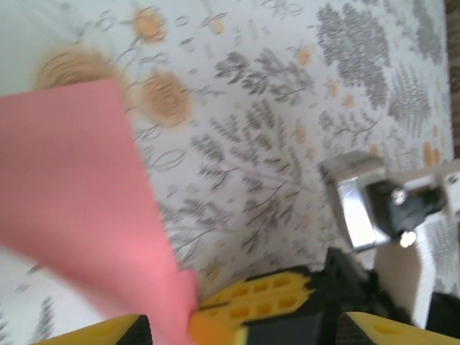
Operator: With depth held fixed, what translation aligns the gripper with the pink paper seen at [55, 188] in mm?
Robot: Roughly 77 millimetres to the left and 17 millimetres up.
Operator: how far do the fingers have to go forward to get to the pink paper
Give it in mm.
Robot: Roughly 58 millimetres ahead of the tips.
Operator: how far to strafe and how far to raise or lower to aim at the sheet seen at [247, 89]
Give it in mm.
Robot: Slide 4 millimetres to the right and 43 millimetres up.
Operator: In the direction the gripper is pointing, how far off is the sheet seen at [247, 89] in mm?
Robot: Approximately 163 millimetres.
